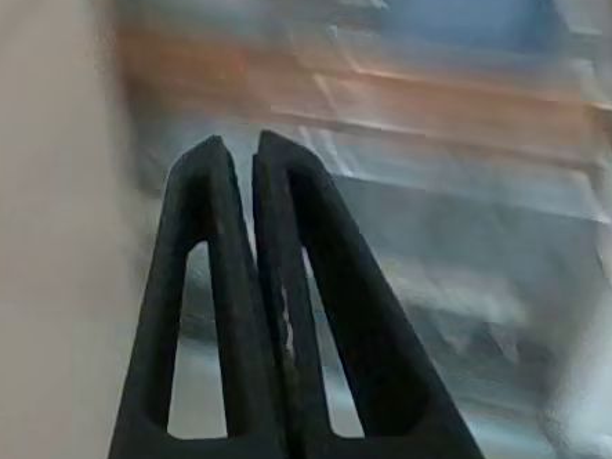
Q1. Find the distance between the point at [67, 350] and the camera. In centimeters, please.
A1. ~38.5 cm

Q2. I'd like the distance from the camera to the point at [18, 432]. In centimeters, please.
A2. ~36.0 cm

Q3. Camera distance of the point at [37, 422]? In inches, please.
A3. ~14.7 in

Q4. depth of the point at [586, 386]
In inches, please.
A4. ~21.2 in

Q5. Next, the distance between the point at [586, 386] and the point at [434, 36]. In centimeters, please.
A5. ~26.3 cm

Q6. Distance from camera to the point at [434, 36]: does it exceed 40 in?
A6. No

